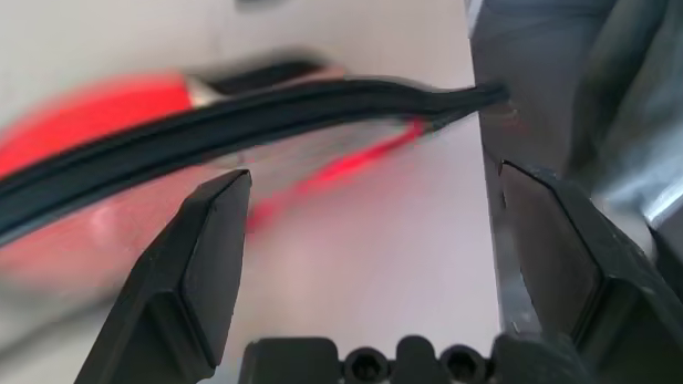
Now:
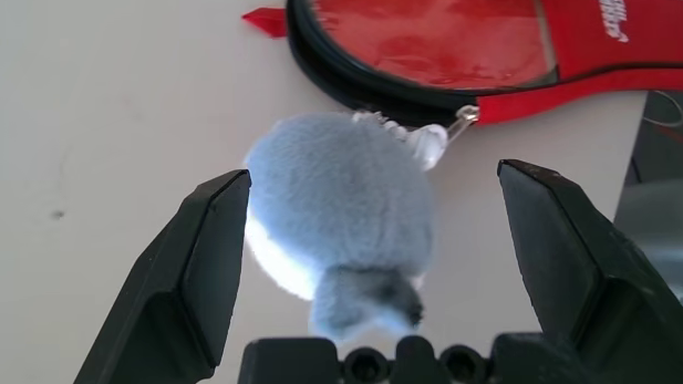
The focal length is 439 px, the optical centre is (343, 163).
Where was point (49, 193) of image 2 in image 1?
out of view
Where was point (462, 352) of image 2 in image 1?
on the gripper
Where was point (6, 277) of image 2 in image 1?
out of view
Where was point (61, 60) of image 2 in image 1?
out of view
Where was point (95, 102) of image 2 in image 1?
out of view
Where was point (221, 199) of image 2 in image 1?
on the gripper
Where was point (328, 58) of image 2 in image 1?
hidden
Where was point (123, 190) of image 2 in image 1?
out of view
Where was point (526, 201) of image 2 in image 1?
on the gripper
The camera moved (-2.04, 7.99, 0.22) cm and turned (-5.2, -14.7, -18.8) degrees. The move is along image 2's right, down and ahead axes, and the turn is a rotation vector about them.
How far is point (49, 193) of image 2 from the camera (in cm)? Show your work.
Same point in image 1: out of view, so can't triangulate
Depth ≈ 23.0 cm
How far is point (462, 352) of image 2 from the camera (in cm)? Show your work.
Same point in image 1: it moves with the camera, so can't triangulate
Depth ≈ 6.2 cm
